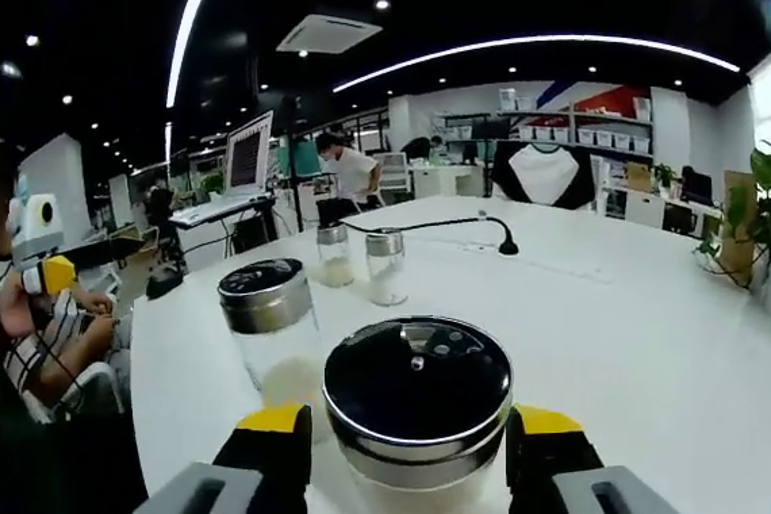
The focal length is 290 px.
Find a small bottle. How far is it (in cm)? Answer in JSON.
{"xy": [386, 248], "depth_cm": 32.0}
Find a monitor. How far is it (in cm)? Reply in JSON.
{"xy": [246, 156], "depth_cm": 71.6}
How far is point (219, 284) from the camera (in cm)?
13.6
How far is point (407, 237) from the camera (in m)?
0.620
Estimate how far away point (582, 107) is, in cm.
362.3
